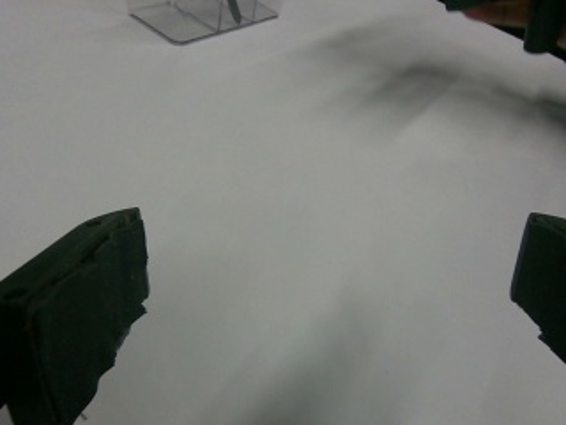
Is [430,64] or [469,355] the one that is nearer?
[469,355]

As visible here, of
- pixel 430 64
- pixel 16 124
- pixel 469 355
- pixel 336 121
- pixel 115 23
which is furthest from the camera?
pixel 430 64

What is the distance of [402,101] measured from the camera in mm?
305

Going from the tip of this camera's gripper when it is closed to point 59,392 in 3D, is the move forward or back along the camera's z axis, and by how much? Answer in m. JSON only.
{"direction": "back", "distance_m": 0.053}

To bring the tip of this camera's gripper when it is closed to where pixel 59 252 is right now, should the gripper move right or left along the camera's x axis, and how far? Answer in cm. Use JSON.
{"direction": "left", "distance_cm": 5.2}

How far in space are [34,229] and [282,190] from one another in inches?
4.56

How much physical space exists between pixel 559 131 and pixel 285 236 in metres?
0.296

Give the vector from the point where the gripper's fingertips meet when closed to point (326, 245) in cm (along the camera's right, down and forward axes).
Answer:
(0.9, 0.9, 7.9)

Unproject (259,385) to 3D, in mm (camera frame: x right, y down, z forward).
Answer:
(-9, 63, 141)

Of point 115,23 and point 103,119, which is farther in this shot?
point 115,23

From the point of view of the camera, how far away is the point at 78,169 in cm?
19.0

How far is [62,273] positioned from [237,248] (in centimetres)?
11.7

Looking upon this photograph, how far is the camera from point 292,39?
1.098ft

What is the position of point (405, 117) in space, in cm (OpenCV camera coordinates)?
(9.4, -7.2, 29.0)

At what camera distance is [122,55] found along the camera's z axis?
0.263m

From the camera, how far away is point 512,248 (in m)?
0.219

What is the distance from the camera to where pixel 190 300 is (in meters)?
0.158

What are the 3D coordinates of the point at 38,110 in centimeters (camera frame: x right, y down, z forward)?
(-13.3, -5.5, 21.1)

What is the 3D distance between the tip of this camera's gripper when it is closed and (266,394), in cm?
6.7

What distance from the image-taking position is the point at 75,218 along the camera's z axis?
0.562 feet

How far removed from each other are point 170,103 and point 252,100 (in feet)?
0.176

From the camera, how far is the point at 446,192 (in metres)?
0.241

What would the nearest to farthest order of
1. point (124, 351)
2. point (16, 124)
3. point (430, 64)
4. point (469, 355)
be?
point (124, 351) → point (469, 355) → point (16, 124) → point (430, 64)

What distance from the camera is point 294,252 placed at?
0.184 m

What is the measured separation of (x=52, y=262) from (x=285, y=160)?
0.172 metres

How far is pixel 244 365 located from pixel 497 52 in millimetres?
455

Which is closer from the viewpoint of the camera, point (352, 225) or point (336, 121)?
point (352, 225)
